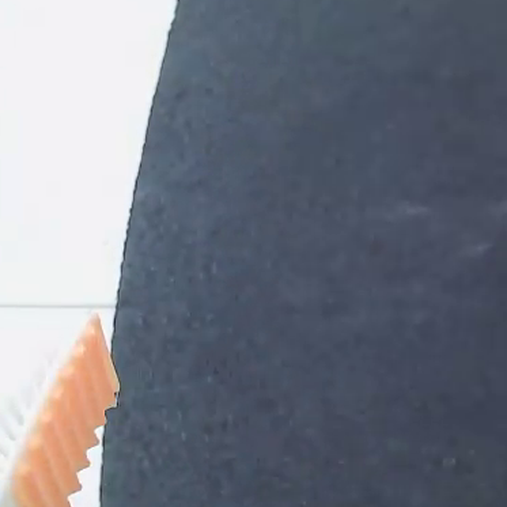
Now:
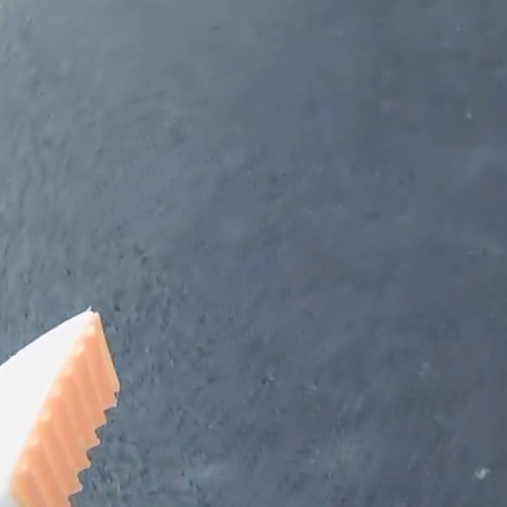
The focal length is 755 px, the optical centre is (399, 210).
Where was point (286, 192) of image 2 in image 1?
[482, 57]
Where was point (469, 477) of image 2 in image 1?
out of view
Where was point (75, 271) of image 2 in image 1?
[322, 80]
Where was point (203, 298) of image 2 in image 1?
[420, 108]
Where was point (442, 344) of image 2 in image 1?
out of view
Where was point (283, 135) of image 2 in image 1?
[482, 24]
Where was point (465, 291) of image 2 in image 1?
out of view
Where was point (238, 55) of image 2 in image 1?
out of view
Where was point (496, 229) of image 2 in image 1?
out of view
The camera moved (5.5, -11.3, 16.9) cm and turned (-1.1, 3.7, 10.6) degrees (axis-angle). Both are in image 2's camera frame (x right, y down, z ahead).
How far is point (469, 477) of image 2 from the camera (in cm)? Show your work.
Match in image 1: out of view, so can't triangulate
Depth: about 26.9 cm
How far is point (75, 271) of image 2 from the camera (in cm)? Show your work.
Match in image 1: (322, 80)
Lens distortion: too large to triangulate
Depth: about 32.8 cm
